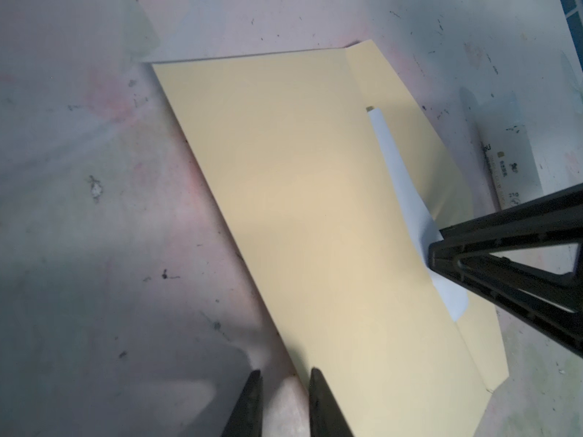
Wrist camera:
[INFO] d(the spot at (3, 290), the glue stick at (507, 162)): 28.3 cm
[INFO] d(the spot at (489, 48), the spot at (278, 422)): 33.7 cm
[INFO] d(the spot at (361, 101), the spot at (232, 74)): 7.6 cm
